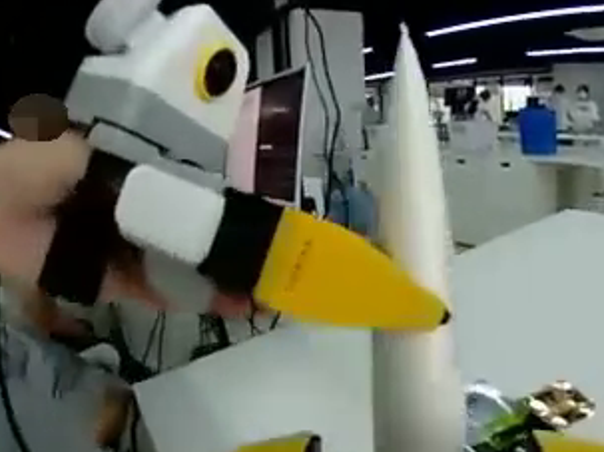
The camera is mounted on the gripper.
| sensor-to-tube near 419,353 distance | 0.113m |
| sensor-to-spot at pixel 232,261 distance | 0.116m |
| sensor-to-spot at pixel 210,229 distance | 0.118m |
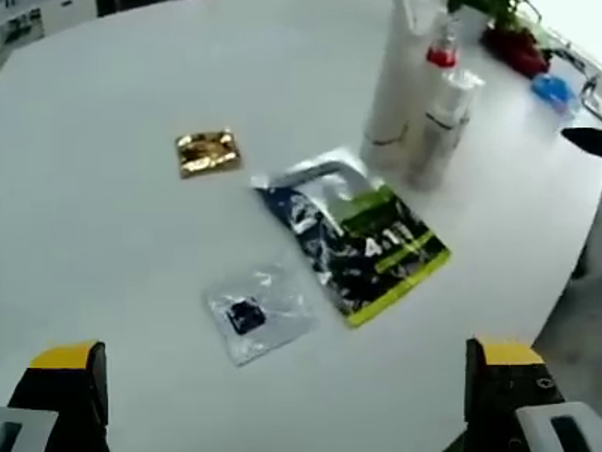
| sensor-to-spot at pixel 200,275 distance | 0.226m |
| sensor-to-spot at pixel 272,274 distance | 0.235m |
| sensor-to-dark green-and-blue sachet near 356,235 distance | 0.263m |
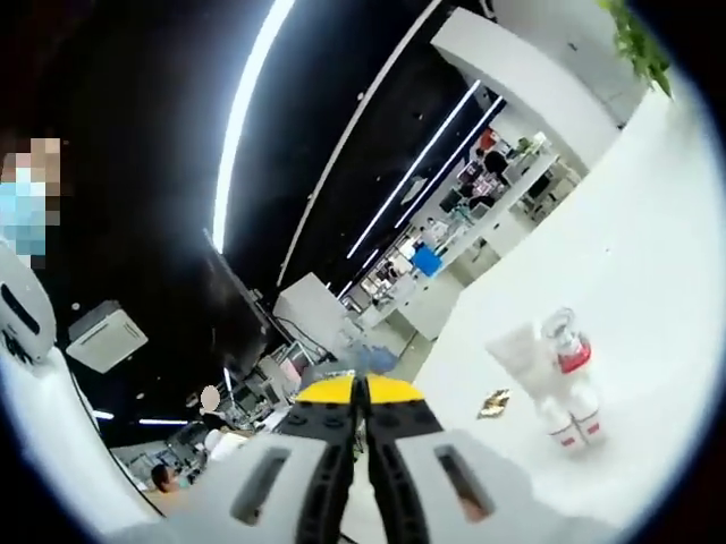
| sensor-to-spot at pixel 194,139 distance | 1.370m |
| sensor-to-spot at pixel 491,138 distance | 4.408m |
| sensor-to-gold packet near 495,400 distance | 0.346m |
